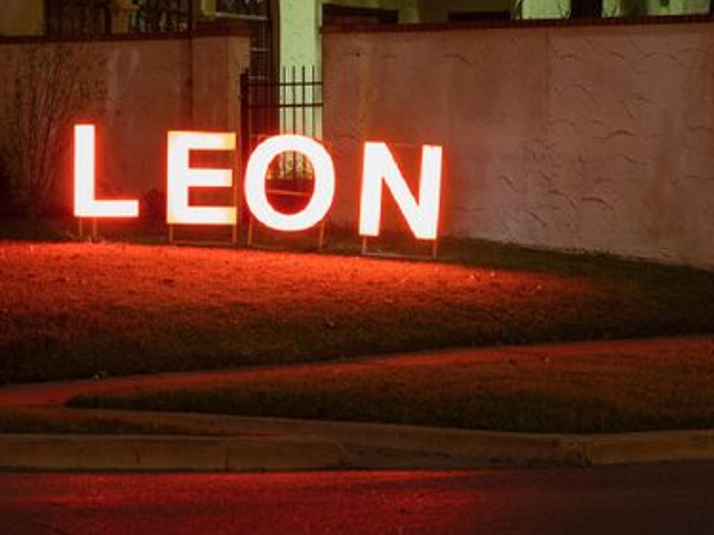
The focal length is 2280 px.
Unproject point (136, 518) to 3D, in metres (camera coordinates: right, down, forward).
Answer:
(-0.96, 1.09, 9.89)

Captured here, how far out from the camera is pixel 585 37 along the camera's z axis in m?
22.5

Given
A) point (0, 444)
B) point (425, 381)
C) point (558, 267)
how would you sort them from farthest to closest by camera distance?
1. point (558, 267)
2. point (425, 381)
3. point (0, 444)

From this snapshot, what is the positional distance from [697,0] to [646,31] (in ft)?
73.4

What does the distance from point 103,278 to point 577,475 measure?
8.17 meters

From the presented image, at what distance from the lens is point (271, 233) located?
74.7 ft

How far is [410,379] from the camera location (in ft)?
49.1

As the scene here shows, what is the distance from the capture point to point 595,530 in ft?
31.8

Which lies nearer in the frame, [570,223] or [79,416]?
[79,416]

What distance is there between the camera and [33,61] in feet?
86.6

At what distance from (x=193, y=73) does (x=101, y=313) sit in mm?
7503

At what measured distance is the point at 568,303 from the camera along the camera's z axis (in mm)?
19631

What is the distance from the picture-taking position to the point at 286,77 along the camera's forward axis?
3196 centimetres

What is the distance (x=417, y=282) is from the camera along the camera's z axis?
19.9 metres

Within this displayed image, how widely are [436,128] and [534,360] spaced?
23.6 feet

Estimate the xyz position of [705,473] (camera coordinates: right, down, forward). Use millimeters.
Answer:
(1771, 1044, 11772)

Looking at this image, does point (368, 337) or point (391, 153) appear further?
point (391, 153)

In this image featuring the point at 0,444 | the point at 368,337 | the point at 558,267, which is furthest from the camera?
the point at 558,267

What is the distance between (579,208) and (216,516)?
13087 millimetres

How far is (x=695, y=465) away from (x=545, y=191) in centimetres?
1068

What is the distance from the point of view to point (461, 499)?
10573mm

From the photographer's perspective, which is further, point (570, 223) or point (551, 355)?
point (570, 223)

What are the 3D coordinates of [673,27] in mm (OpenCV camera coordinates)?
(3032, -2303, 21979)
